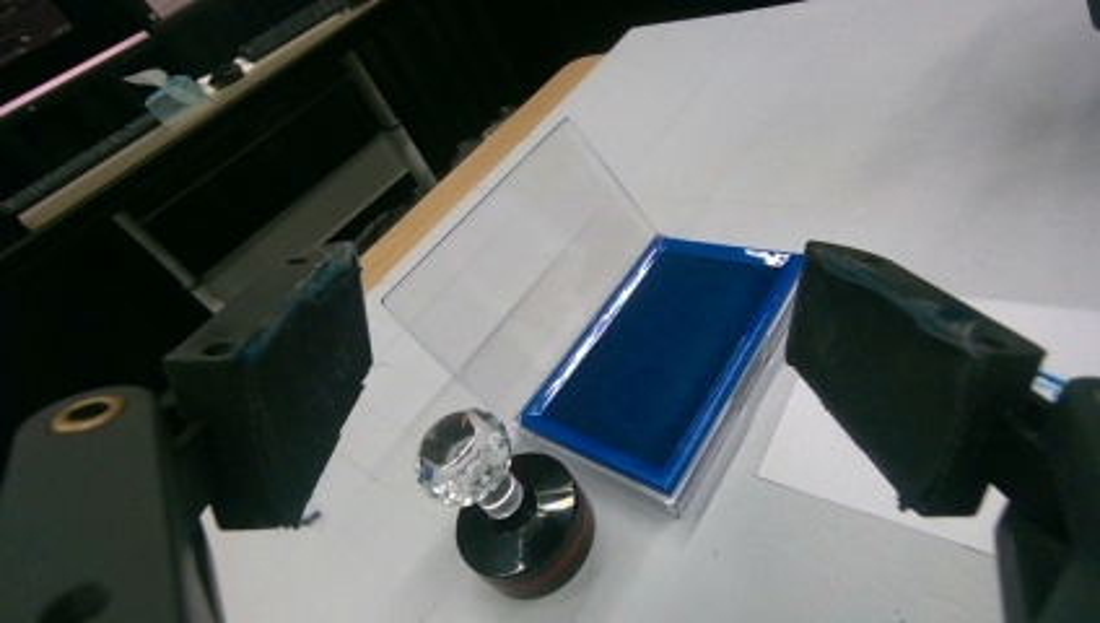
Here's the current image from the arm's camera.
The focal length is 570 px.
Measured point to point, the faceted crystal knob @ (463, 460) and the paper @ (815, 460) are 13.1 centimeters apart.
The faceted crystal knob @ (463, 460) is roughly 3.1 centimeters across.
The picture puts the paper @ (815, 460) at a depth of 21.1 centimeters.
